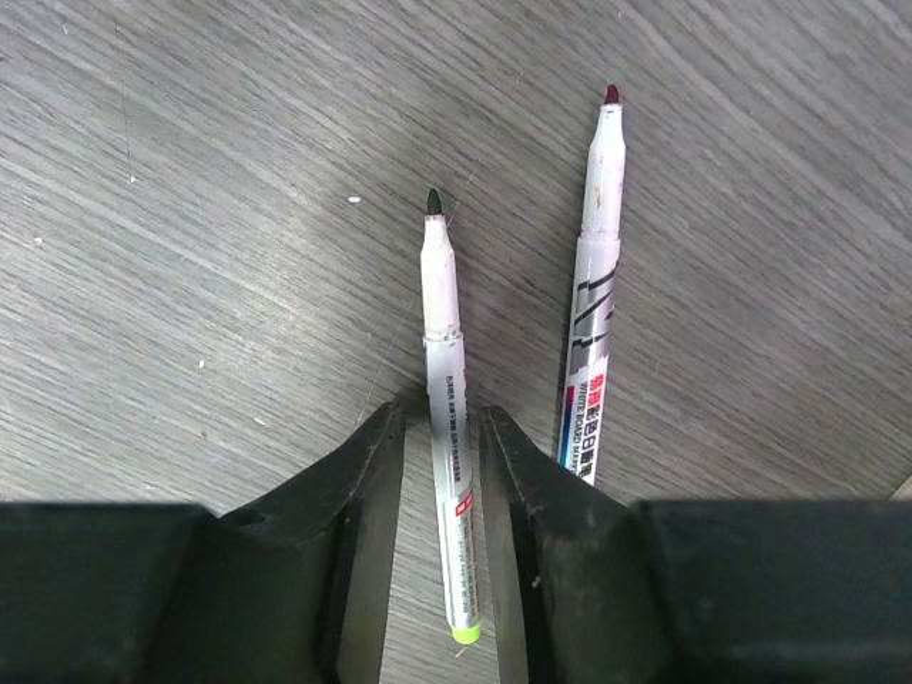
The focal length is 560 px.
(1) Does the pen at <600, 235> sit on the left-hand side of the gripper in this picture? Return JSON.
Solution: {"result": false}
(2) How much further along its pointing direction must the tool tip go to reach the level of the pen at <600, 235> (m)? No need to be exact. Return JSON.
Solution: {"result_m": 0.02}
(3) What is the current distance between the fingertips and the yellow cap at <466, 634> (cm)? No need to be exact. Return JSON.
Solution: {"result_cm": 7}
